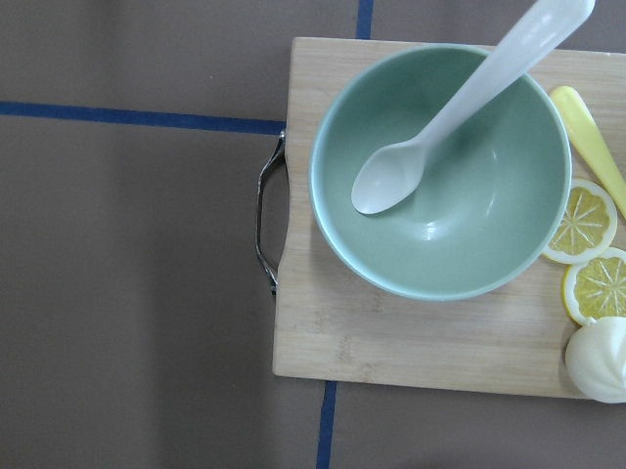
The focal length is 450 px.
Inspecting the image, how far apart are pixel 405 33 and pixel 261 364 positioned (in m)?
0.262

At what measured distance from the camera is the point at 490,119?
0.884 feet

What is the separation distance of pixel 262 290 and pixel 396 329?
101 mm

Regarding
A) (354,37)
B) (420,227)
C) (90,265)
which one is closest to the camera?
(420,227)

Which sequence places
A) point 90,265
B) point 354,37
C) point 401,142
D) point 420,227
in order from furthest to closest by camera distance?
1. point 90,265
2. point 354,37
3. point 420,227
4. point 401,142

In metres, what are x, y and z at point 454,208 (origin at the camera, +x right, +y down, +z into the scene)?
(0.090, -0.016, 0.291)

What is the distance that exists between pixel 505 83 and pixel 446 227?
0.095 metres

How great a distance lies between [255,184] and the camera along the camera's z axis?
12.99 inches

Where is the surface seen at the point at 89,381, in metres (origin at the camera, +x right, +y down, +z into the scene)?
(-0.172, 0.114, 0.346)

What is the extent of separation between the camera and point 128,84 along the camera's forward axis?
328mm

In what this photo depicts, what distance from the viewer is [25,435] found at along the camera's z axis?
35.1cm

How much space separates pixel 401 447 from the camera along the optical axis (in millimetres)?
341

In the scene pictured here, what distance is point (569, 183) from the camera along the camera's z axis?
24.1cm

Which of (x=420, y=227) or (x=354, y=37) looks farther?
(x=354, y=37)

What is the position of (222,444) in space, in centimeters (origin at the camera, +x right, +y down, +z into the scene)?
(-7.0, 16.2, 34.7)

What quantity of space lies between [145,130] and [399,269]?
8.20 inches

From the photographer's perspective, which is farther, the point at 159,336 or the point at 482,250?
the point at 159,336

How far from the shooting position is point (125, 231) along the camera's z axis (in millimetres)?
336

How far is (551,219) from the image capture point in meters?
0.244

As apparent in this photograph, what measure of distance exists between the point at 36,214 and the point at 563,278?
1.261 feet

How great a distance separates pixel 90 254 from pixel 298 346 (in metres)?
0.170

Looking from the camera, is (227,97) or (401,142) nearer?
(401,142)

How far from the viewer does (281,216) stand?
0.331 meters
